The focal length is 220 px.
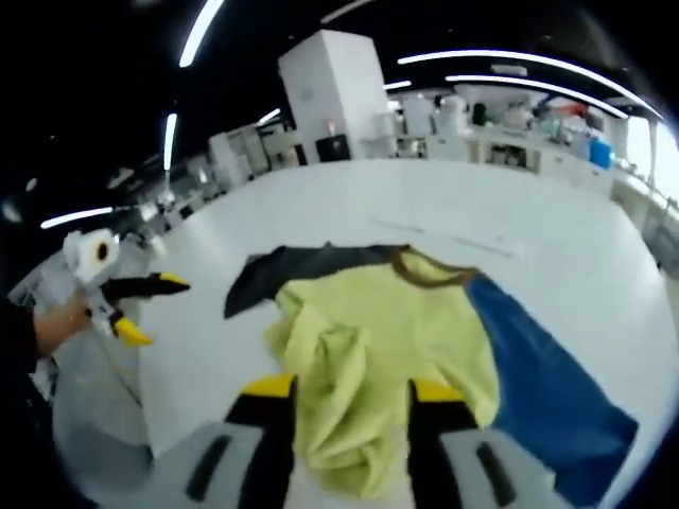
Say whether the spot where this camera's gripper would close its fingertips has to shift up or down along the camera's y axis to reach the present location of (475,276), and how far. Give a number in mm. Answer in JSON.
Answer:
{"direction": "up", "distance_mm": 55}

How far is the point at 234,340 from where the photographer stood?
278mm

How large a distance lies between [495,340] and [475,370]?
4.3 cm

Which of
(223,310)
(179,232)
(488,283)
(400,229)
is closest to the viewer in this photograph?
(488,283)

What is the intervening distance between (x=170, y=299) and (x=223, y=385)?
14.34 inches

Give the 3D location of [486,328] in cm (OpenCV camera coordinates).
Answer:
(15.0, 5.7, 20.3)

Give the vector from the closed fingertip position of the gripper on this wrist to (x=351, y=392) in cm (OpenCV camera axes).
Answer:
(-0.8, 3.1, 2.1)

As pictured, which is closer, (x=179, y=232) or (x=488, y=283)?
(x=488, y=283)

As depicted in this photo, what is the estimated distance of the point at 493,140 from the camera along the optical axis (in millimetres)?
1524

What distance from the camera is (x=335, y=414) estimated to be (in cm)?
13.8

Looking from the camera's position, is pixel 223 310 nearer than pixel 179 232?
Yes

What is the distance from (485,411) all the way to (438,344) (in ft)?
0.286

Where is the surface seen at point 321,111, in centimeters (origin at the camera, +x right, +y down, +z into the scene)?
(-33.7, -213.3, 230.8)

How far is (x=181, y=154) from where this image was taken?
3.866 m

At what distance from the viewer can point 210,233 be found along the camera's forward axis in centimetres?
73.6

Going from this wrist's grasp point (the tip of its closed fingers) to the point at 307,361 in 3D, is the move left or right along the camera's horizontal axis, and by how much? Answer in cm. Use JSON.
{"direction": "left", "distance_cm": 4.7}

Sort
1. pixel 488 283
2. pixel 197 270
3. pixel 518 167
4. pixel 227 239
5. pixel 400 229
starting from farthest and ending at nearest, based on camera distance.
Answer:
1. pixel 518 167
2. pixel 227 239
3. pixel 197 270
4. pixel 400 229
5. pixel 488 283

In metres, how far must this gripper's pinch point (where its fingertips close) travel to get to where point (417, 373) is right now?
0.085

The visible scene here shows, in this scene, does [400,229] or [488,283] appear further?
[400,229]

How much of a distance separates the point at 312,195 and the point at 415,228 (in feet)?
1.502

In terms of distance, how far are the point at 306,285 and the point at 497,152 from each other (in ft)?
16.388

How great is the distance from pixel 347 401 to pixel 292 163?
6.162 m

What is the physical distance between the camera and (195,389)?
21.8 centimetres

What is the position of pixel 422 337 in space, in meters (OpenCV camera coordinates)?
(0.078, 0.065, 0.217)

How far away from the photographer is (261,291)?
347 mm

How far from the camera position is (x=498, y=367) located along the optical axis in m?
0.165

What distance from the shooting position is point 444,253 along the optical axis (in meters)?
0.324
